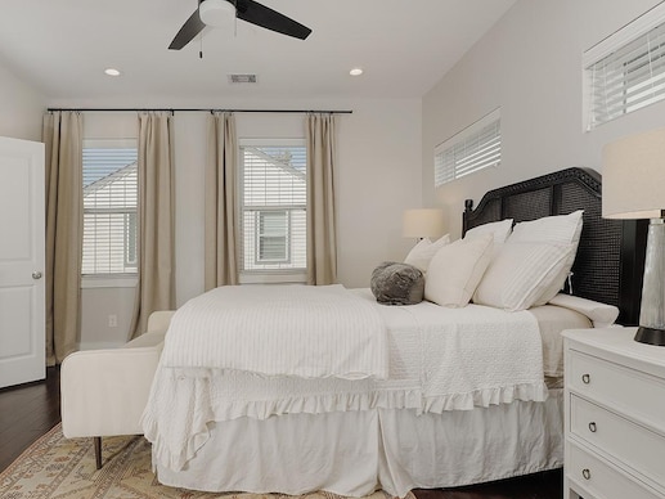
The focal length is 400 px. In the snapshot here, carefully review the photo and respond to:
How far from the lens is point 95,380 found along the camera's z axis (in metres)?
1.81

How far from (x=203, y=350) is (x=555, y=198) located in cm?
209

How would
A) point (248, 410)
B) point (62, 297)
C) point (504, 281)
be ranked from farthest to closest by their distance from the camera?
1. point (62, 297)
2. point (504, 281)
3. point (248, 410)

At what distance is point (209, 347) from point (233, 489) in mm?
692

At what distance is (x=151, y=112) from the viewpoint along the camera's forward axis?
164 inches

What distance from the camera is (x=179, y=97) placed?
4237mm

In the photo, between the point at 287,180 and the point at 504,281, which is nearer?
the point at 504,281

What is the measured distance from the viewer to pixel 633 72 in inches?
80.0

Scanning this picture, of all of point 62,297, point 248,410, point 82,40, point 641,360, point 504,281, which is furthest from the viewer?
point 62,297

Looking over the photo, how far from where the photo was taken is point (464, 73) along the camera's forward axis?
3.60 m

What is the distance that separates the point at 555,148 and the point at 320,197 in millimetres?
2344

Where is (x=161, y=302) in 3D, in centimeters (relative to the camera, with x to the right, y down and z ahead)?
(-180, 56, 407)

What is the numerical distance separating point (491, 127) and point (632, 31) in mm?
1292

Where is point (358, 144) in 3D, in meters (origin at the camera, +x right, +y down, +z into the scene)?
(0.28, -1.18, 4.52)

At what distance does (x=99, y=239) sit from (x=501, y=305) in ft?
13.4

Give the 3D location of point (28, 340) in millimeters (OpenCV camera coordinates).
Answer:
(-2682, 801, 3337)

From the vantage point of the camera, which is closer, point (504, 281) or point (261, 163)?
point (504, 281)

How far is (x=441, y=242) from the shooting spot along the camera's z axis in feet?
9.51

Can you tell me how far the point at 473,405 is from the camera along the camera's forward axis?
180 centimetres

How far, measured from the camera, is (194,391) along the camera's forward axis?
165 cm

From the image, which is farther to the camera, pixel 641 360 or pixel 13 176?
pixel 13 176

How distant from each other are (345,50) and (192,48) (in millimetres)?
1280

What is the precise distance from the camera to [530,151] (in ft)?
8.99
